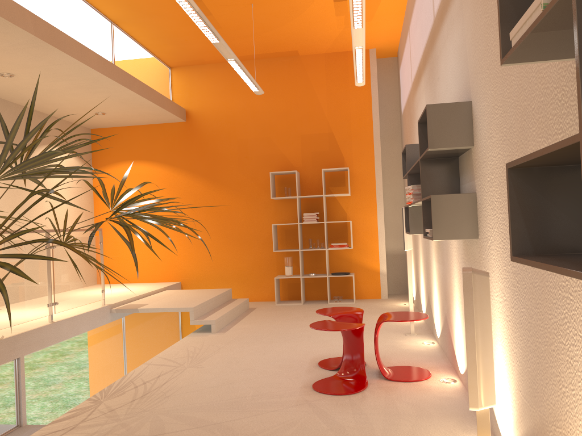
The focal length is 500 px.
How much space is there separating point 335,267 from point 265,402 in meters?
4.53

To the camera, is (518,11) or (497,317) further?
(497,317)

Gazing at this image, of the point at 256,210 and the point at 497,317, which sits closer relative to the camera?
the point at 497,317

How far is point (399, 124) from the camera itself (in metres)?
8.18

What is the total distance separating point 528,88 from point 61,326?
4.66 m

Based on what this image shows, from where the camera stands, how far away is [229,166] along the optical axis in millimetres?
8070

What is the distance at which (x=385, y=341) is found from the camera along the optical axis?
496 cm

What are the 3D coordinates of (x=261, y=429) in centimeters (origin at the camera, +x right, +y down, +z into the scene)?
(-17, 123, 294)

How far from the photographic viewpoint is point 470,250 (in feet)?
10.2

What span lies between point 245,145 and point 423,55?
3.74m

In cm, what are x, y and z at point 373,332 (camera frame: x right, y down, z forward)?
(88, 122, 536)

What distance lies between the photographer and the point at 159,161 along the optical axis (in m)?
8.25

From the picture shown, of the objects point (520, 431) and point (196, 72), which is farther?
point (196, 72)

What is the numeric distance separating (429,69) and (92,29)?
3.92 meters

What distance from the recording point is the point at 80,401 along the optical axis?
208 inches

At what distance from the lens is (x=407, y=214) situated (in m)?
4.87

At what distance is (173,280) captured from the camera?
8195mm

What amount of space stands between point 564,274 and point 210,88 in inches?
303

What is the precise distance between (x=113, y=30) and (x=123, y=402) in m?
4.79

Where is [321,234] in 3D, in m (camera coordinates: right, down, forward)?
(0.47, 0.26, 7.85)

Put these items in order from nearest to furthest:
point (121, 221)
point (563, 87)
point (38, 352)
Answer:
1. point (563, 87)
2. point (121, 221)
3. point (38, 352)

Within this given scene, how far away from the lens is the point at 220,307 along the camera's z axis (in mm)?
6570

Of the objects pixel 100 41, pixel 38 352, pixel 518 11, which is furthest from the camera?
pixel 100 41
